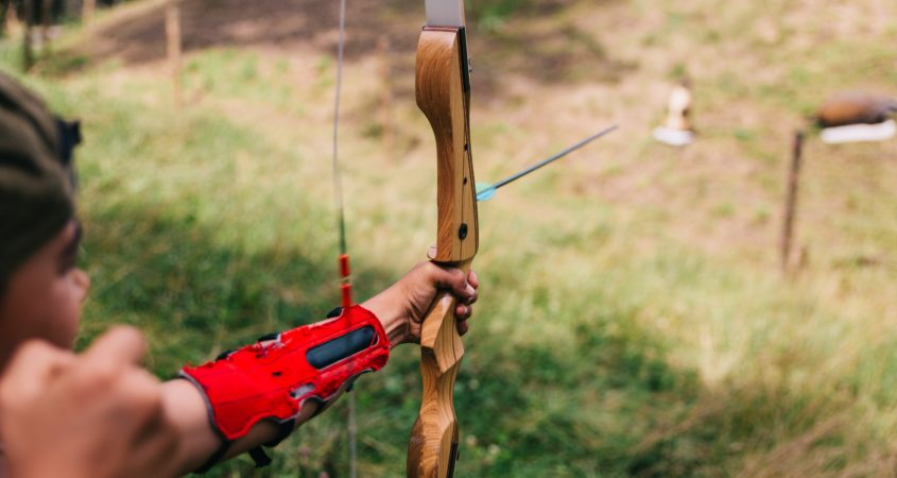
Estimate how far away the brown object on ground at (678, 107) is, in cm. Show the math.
Edges: (686, 80), (675, 128)
Physical span ≈ 26.6 cm
Span in the image = √((686 − 675)² + (128 − 80)²) = 49 px
Focal length ≈ 760 px
Depth = focal length × physical span / span in the image = 760 × 26.6 / 49 = 412.6 cm
